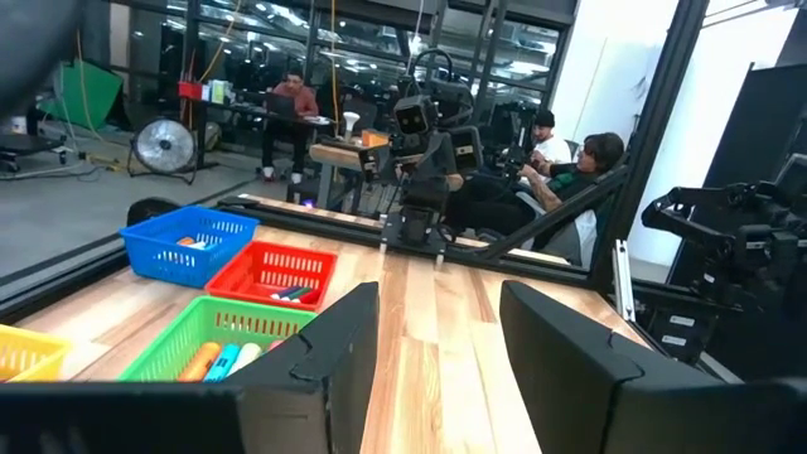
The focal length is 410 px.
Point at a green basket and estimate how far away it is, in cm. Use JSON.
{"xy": [220, 320], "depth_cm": 37.4}
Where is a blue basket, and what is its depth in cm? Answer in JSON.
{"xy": [164, 260], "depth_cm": 48.2}
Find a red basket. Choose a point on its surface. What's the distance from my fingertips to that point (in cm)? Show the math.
Where the fingertips would meet: pixel (444, 302), depth ≈ 11.0 cm
Red basket: pixel (270, 266), depth ≈ 53.3 cm
Forward = object depth - fingertip depth = 53.3 - 11.0 = 42.3 cm
Right of the fingertips ≈ -18.7 cm
Down from the fingertips ≈ 2.8 cm
Distance = √(forward² + right² + down²) = √(42.3² + (-18.7)² + 2.8²) = 46.3 cm
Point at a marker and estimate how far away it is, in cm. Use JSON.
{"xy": [225, 360], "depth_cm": 35.1}
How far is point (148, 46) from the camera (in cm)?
433.0
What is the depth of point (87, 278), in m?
0.45
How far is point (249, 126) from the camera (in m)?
4.61
